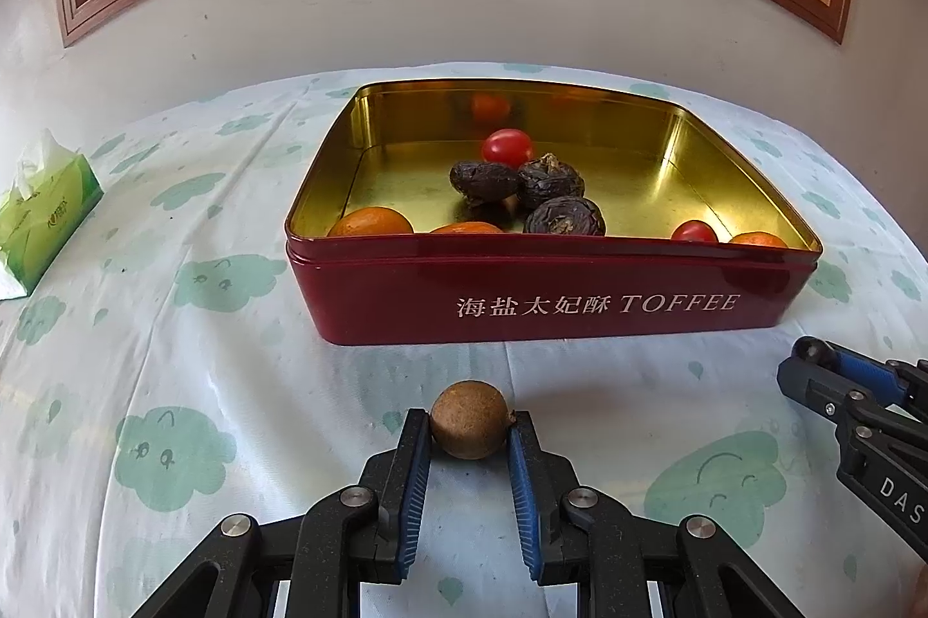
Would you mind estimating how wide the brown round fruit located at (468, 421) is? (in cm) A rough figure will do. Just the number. 2
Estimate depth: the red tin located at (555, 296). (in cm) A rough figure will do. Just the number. 14
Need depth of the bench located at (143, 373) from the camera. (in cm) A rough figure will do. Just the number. 14
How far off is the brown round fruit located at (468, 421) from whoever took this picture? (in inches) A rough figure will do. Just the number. 4
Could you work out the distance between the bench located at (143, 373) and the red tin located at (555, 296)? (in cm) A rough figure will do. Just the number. 18
